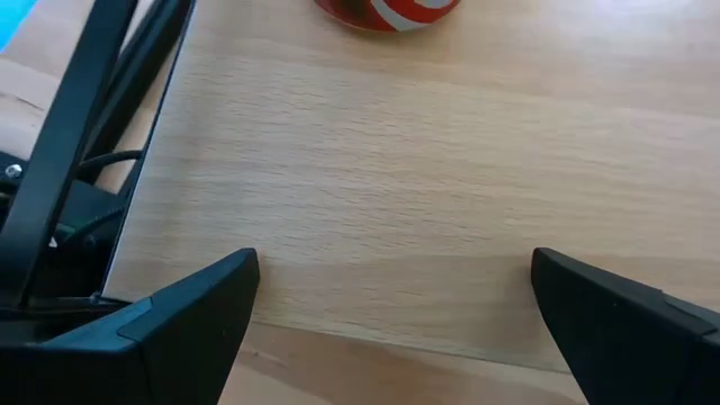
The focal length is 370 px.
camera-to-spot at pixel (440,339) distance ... 0.11 meters.
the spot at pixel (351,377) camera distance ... 0.23 meters.
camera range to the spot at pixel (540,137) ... 0.13 meters.
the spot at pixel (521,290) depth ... 0.12 meters.
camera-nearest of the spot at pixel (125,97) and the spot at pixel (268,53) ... The spot at pixel (268,53).
